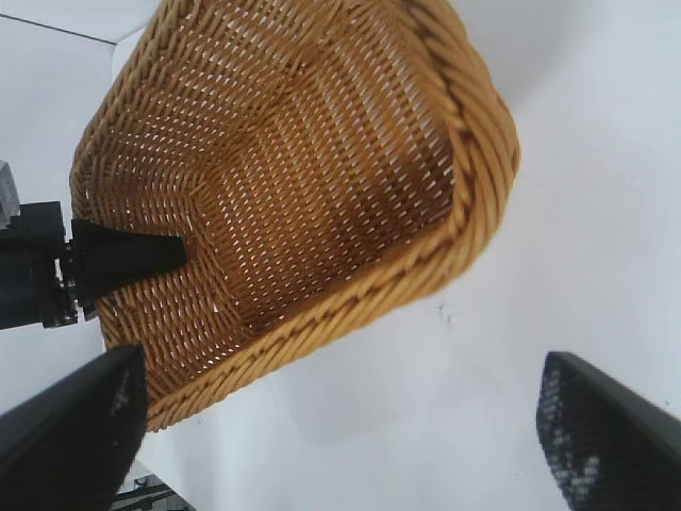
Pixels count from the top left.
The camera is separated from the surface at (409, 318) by 36.5 cm.
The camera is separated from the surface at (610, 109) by 28.4 cm.
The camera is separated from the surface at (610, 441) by 9.5 cm.
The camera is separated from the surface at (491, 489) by 31.9 cm.
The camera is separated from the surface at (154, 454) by 63.1 cm.
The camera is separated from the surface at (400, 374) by 36.8 cm.
